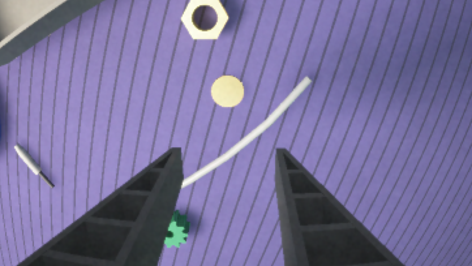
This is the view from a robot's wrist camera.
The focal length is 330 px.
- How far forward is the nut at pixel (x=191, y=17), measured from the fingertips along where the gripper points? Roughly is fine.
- Around 68 mm forward.
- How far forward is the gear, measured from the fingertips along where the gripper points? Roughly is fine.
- Around 65 mm forward.
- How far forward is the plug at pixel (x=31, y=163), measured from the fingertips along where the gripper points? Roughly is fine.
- Around 73 mm forward.
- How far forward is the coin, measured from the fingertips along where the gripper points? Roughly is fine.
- Around 80 mm forward.
